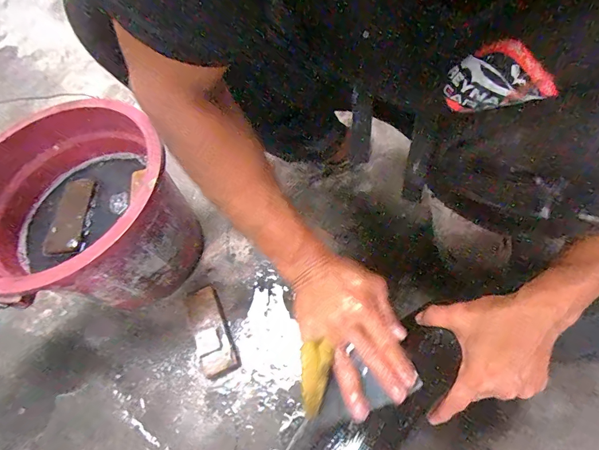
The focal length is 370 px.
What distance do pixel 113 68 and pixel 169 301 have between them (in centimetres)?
36.3

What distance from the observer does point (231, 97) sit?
329mm

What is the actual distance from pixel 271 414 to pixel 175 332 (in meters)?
0.198

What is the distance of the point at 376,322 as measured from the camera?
1.175 feet

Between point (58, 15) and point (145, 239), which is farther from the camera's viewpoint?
point (58, 15)

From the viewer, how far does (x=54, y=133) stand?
22.41 inches

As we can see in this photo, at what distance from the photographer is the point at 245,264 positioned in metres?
0.625

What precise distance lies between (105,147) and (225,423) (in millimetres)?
453

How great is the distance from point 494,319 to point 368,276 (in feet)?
0.411

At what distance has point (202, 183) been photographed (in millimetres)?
348

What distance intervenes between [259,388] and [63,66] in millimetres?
981

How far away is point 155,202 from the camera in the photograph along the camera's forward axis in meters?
0.468

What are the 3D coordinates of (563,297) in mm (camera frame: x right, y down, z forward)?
(230, 63, 303)

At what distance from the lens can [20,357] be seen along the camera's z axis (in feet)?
2.055

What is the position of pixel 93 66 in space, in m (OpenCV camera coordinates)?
(-0.531, -0.409, 0.997)

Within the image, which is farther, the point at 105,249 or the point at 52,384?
the point at 52,384

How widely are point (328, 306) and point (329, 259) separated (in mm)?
51

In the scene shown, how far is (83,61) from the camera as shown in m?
1.022

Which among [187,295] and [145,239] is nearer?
[145,239]

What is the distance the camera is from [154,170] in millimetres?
458

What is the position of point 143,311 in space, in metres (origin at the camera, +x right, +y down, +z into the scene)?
(-0.252, 0.142, 0.619)

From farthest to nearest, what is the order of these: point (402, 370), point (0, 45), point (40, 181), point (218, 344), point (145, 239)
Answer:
point (0, 45), point (40, 181), point (218, 344), point (145, 239), point (402, 370)

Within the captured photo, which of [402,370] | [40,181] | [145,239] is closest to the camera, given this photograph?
[402,370]
